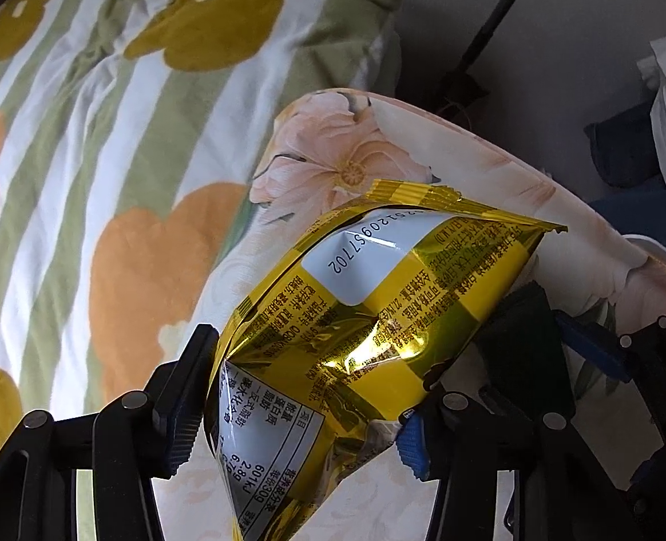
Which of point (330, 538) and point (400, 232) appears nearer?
point (400, 232)

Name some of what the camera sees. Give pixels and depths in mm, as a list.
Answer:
- flowered quilt (66, 135): 358 mm

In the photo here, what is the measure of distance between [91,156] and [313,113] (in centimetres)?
32.8

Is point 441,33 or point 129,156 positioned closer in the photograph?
point 129,156

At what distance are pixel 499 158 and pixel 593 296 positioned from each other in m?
0.108

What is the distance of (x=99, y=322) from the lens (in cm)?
30.4

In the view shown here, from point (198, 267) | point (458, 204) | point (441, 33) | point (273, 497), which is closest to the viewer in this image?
point (273, 497)

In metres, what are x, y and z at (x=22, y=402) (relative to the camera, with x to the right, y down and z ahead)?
(-0.416, 0.195, 0.315)

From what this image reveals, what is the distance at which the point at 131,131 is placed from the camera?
31.7 cm

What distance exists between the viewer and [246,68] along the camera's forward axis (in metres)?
0.318

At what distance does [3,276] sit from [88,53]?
365 mm

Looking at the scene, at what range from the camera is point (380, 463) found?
162 millimetres

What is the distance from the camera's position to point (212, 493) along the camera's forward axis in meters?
0.155

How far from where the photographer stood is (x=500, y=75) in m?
0.594

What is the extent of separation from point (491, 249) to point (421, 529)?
0.569 feet

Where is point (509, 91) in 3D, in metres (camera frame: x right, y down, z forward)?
(0.395, -0.376, 0.623)

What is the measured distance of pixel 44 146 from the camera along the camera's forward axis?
35.5cm

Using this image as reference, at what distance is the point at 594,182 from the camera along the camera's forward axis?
698 mm
